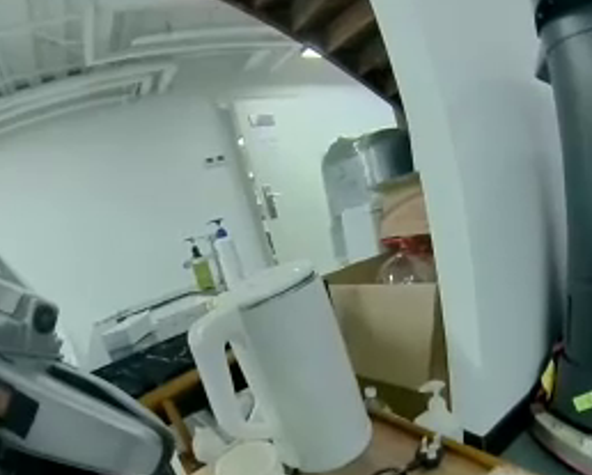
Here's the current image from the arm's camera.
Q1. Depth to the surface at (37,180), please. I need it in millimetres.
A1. approx. 2471 millimetres

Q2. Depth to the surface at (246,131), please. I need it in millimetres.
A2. approx. 3365 millimetres

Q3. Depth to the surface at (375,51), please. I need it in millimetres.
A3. approx. 2285 millimetres

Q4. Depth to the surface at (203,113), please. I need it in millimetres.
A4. approx. 3206 millimetres

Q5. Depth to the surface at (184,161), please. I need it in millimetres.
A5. approx. 3054 millimetres

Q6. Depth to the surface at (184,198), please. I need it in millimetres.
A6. approx. 2990 millimetres

